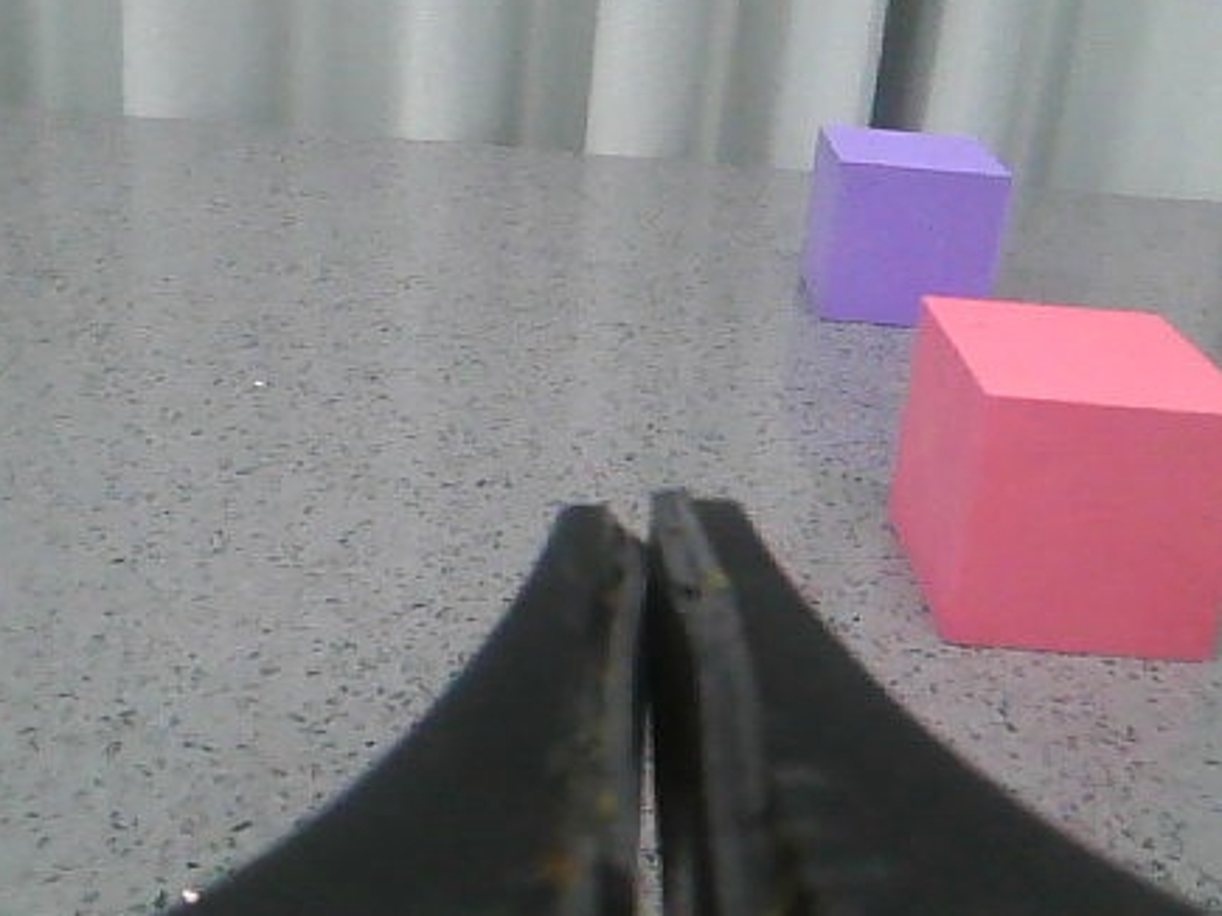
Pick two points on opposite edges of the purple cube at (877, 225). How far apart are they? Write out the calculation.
Actual span ~ 6.7 cm
Edges: (809, 219), (997, 236)
Span in the image = sqrt((997 - 809)**2 + (236 - 219)**2) = 189 px
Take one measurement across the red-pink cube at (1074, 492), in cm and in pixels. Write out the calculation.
Actual span ~ 8.3 cm
Edges: (1060, 651), (1091, 310)
Span in the image = sqrt((1091 - 1060)**2 + (651 - 310)**2) = 342 px
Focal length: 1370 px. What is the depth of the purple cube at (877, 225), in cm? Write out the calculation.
Depth = focal length * actual span / span in the image = 1370 * 6.7 / 189 = 48.6 cm
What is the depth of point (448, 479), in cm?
35.6
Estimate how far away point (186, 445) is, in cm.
36.2
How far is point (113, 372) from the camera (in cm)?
40.1
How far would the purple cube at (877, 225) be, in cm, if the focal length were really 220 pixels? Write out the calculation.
Depth = focal length * actual span / span in the image = 220 * 6.7 / 189 = 7.8 cm
